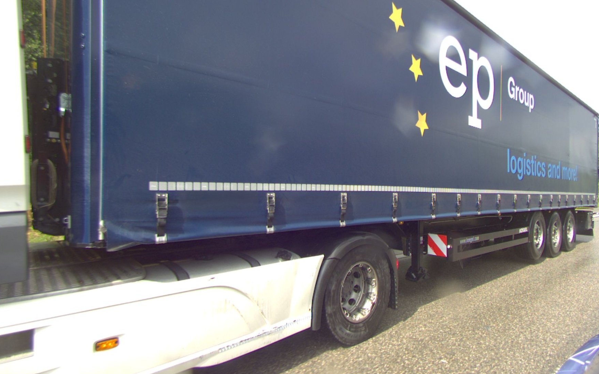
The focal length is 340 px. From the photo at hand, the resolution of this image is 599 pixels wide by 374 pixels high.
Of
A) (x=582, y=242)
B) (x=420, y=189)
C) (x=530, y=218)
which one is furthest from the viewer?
(x=582, y=242)

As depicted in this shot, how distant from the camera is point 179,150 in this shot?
2.19 metres

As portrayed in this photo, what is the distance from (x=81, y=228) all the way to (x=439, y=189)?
374 cm

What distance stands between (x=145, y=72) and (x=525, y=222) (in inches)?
262

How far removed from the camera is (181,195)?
2.15 m

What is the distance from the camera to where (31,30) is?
177 cm

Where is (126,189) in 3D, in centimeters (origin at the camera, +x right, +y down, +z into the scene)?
(-118, 2, 234)

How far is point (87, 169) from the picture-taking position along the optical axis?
188 cm

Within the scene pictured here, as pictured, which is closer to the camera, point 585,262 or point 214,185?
point 214,185

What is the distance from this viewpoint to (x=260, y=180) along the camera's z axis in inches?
98.8

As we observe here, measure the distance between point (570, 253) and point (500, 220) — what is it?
2.81 meters

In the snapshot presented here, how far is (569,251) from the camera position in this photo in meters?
8.39

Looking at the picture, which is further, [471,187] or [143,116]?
[471,187]

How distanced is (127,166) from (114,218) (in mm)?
479

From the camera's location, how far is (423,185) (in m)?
3.97

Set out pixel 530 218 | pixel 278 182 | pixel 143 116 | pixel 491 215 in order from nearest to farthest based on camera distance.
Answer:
1. pixel 143 116
2. pixel 278 182
3. pixel 491 215
4. pixel 530 218

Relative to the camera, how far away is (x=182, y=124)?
2.18 meters

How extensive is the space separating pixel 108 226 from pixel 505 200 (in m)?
5.80

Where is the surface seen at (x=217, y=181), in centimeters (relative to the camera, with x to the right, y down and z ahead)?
(-54, -3, 224)

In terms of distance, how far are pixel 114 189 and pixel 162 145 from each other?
15.0 inches

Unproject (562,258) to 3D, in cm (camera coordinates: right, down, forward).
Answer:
(592, 155, 751)

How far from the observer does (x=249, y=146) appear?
2495 mm

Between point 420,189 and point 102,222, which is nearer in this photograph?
point 102,222
